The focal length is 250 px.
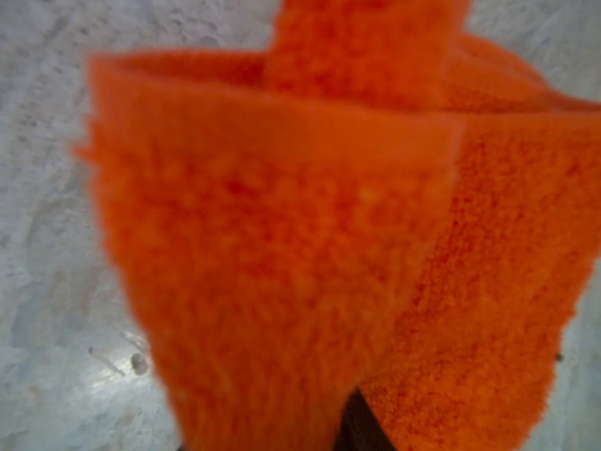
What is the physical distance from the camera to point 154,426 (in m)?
0.103

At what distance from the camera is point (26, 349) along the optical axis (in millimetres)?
83

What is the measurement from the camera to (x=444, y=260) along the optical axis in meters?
0.090

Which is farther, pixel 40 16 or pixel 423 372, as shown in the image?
pixel 423 372

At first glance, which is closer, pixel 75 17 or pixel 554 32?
pixel 75 17

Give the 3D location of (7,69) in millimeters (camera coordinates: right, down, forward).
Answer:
(-81, -40, 65)

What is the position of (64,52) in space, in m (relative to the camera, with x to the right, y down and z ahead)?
(-0.067, -0.045, 0.068)

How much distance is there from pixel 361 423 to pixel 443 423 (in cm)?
5.8

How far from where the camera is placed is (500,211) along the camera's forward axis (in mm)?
89

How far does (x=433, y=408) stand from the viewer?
10.2 cm

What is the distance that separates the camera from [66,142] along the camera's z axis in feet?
0.239

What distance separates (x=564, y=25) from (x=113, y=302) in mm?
197

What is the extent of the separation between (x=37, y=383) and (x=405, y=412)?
0.453 feet

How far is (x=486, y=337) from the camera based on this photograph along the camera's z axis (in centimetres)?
10.2

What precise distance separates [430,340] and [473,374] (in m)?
0.026

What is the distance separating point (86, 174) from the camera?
7.6cm
